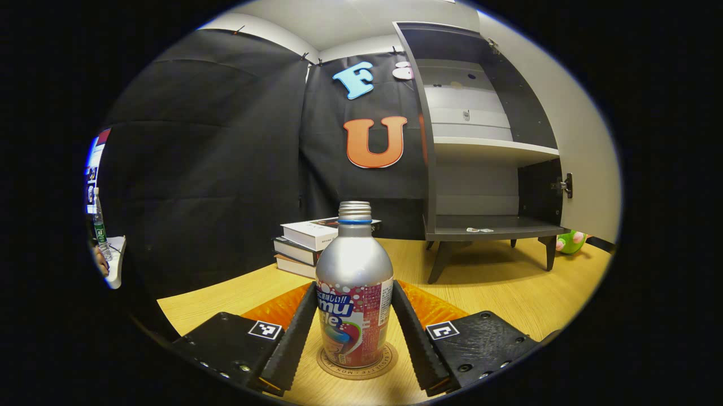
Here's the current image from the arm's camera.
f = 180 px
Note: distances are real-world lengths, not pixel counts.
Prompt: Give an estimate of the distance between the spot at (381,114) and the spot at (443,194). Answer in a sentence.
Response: The spot at (381,114) and the spot at (443,194) are 57 centimetres apart.

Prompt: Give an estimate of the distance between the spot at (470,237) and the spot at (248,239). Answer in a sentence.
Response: The spot at (470,237) and the spot at (248,239) are 87 centimetres apart.

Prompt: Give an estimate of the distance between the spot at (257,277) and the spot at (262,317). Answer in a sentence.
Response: The spot at (257,277) and the spot at (262,317) are 37 centimetres apart.

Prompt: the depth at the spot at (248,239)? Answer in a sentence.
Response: The distance from the camera to the spot at (248,239) is 73 centimetres.

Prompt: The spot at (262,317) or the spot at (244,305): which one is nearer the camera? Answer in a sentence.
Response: For the spot at (262,317) versus the spot at (244,305), closer to the camera is the spot at (262,317).

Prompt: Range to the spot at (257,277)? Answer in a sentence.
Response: The spot at (257,277) has a depth from the camera of 36 centimetres.

